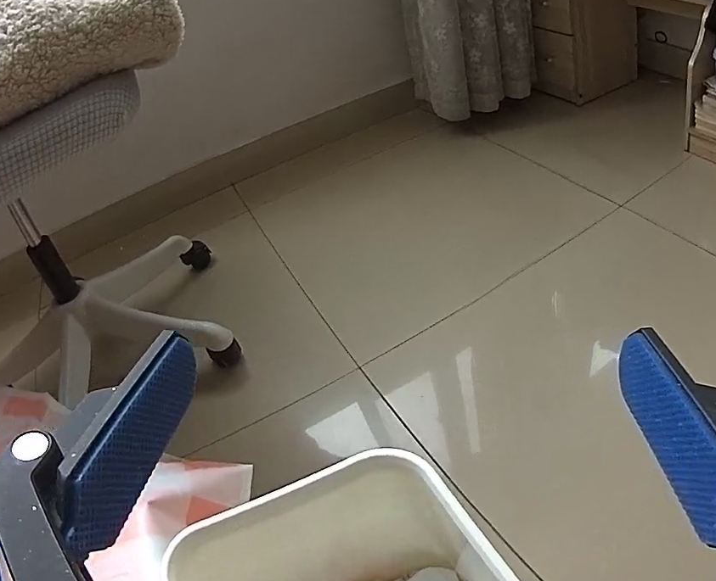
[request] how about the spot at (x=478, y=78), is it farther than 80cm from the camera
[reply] yes
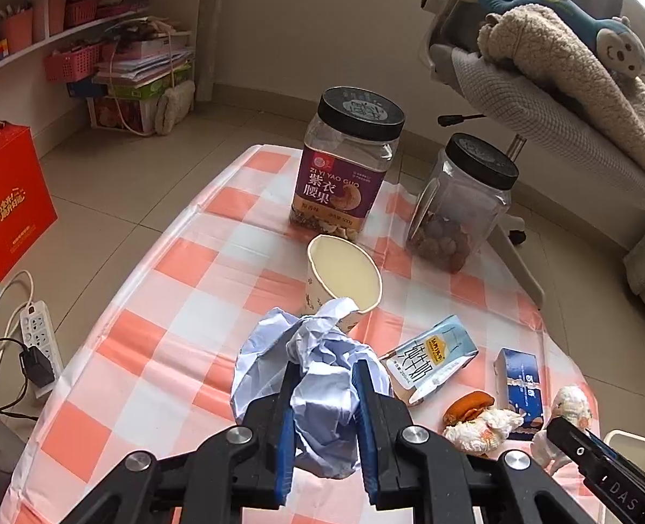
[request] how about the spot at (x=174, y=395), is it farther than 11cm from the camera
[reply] yes
